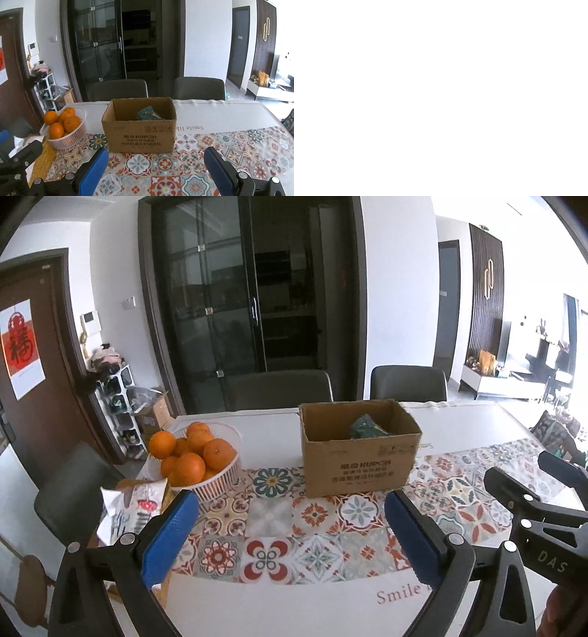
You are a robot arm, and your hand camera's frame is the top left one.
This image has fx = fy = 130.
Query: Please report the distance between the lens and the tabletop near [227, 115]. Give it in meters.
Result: approximately 0.640 meters
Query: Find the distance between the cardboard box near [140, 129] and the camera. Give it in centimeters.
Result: approximately 38.9 centimeters
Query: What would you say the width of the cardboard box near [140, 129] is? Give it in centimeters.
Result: approximately 22.5 centimeters
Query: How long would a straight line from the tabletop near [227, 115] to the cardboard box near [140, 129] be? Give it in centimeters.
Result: approximately 51.2 centimeters
